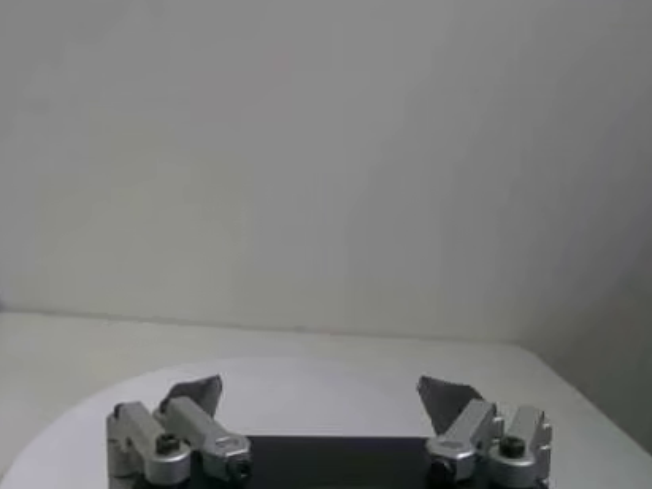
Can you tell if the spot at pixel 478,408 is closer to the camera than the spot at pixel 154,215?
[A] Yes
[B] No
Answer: A
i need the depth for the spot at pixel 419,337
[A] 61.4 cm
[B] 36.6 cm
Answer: A
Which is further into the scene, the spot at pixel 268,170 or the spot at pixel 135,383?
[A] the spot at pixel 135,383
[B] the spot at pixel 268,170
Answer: B
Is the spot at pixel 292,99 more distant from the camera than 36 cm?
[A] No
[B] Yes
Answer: B
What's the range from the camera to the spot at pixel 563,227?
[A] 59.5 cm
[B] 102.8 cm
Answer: A
